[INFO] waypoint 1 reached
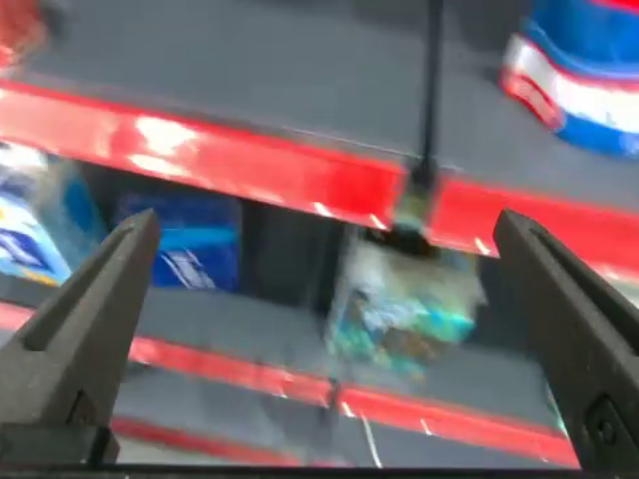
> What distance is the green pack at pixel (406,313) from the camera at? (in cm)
About 44.7cm.
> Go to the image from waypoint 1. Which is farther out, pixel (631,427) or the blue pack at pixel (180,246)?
The blue pack at pixel (180,246) is deeper.
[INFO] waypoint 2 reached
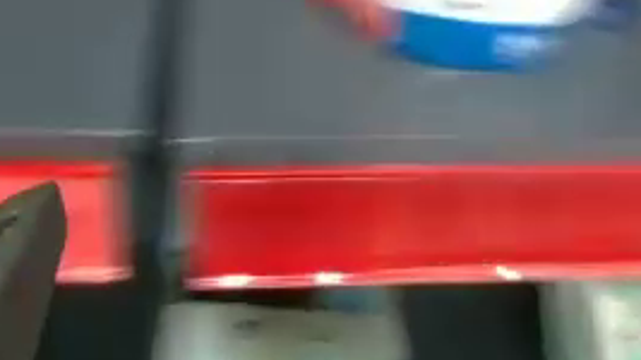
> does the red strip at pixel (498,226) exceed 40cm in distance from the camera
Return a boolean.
false
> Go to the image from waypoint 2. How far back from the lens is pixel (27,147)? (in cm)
The depth is 23.9cm.
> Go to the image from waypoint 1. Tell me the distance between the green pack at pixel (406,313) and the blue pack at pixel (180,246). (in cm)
I get 28.4cm.
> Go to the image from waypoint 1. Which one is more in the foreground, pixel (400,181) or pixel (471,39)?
Pixel (400,181) is in front.
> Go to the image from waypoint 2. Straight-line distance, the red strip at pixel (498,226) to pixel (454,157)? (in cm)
That's roughly 2.8cm.
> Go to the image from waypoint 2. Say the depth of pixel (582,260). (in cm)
I'd say 26.6cm.
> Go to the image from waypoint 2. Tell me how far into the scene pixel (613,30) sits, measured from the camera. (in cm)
Pixel (613,30) sits about 29.4cm away.
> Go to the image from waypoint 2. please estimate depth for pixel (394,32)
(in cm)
That's 27.4cm.
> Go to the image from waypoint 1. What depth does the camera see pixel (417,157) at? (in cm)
It's about 25.6cm away.
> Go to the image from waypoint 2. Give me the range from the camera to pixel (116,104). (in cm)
Depth: 25.1cm.
